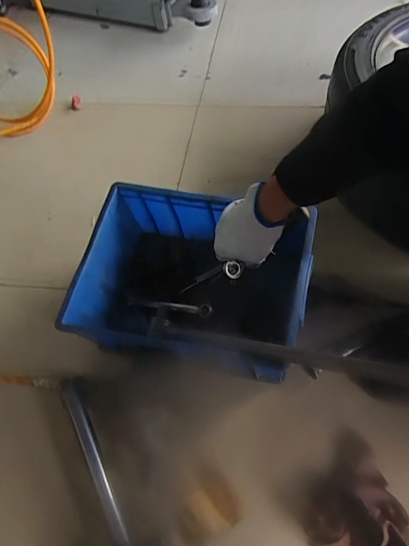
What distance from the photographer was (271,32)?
1263mm

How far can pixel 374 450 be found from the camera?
46.6 cm

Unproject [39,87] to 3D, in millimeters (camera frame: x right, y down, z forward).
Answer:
(-516, -580, 1348)

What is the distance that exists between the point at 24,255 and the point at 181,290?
37.6 cm

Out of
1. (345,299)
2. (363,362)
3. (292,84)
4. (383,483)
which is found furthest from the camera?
(292,84)

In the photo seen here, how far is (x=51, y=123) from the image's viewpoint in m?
1.099

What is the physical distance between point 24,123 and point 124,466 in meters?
0.975

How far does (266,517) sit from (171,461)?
0.153m

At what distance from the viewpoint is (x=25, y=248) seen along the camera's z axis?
0.846 metres

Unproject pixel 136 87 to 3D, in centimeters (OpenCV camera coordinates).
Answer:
(-18.0, -51.9, 116.2)

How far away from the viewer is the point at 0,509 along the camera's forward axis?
53.2cm

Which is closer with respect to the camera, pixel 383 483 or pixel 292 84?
pixel 383 483

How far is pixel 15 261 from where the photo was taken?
81.8cm

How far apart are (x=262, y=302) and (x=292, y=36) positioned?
1055mm

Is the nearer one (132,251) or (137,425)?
(137,425)

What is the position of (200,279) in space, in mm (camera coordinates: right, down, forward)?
(-2, 20, 677)

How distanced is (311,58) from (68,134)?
746mm

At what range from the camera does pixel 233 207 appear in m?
0.520

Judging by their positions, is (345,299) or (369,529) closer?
(369,529)

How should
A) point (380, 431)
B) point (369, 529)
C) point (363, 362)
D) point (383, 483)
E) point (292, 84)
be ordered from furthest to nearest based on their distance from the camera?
point (292, 84) → point (363, 362) → point (380, 431) → point (383, 483) → point (369, 529)

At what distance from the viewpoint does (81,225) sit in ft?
2.757

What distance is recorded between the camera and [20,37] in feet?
3.670

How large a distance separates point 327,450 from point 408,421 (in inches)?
5.70
